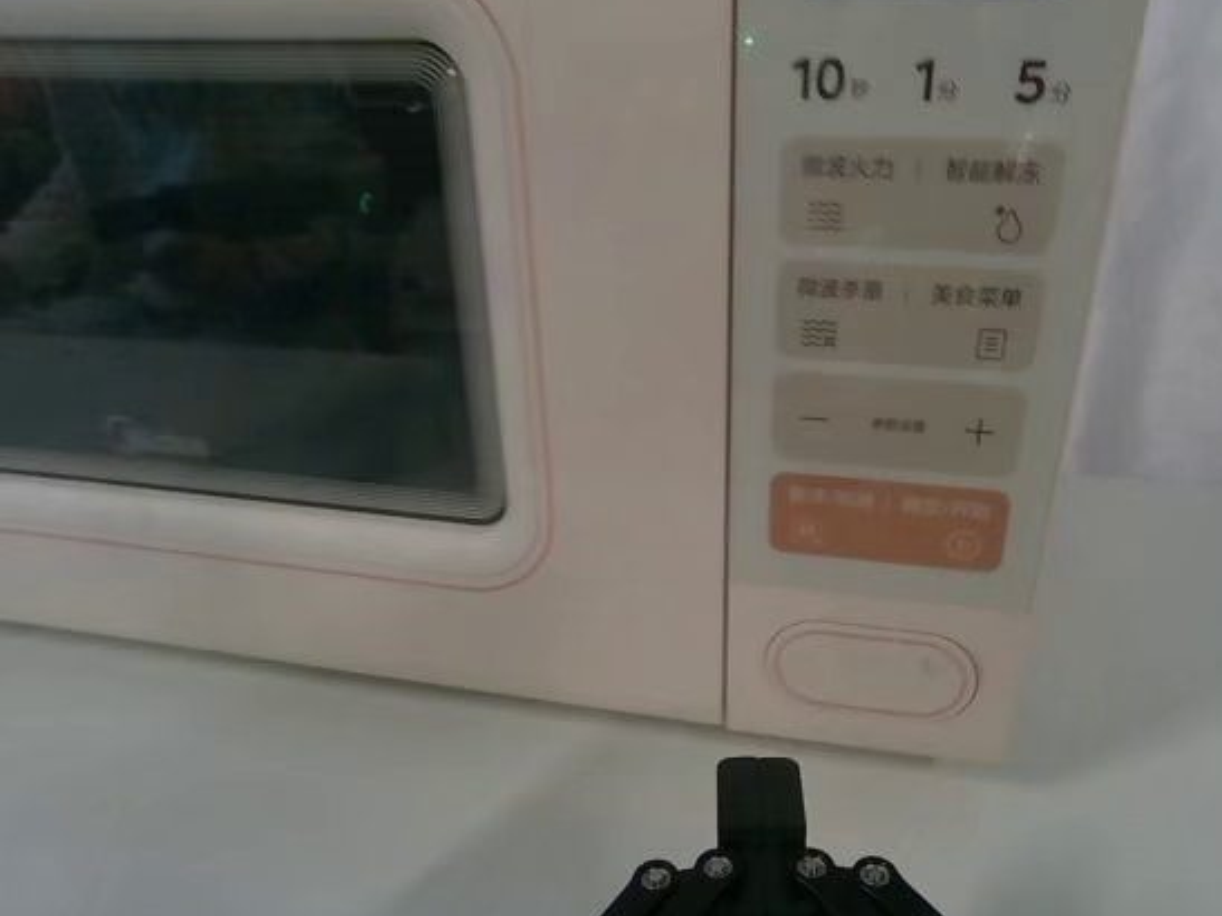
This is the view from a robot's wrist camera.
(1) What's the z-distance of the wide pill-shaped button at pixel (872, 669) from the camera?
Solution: Around 24.1 centimeters.
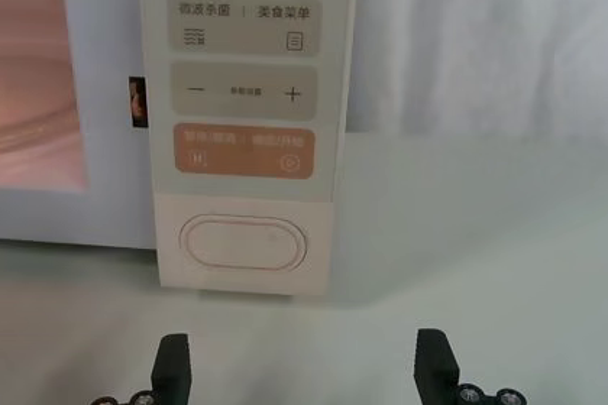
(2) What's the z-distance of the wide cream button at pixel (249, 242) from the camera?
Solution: Around 25.9 centimeters.
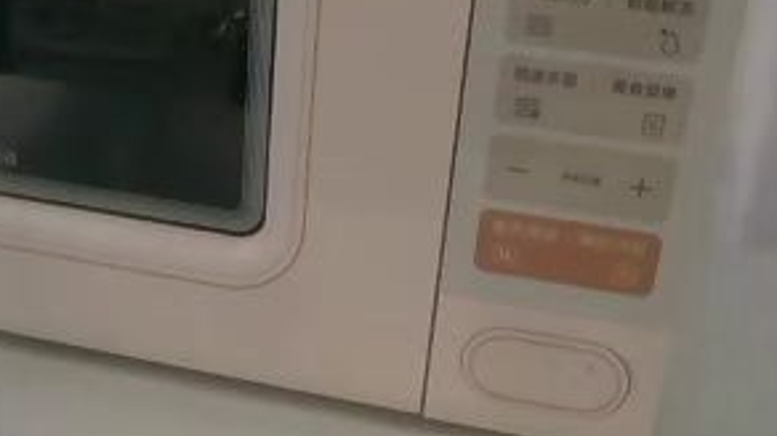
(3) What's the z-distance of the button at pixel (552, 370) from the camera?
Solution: Around 36.2 centimeters.
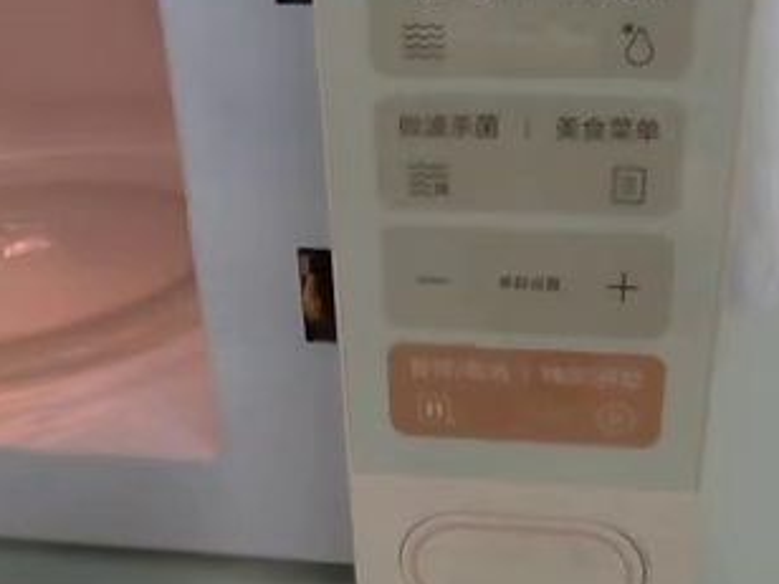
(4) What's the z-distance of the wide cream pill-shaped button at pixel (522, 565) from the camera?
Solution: Around 23.4 centimeters.
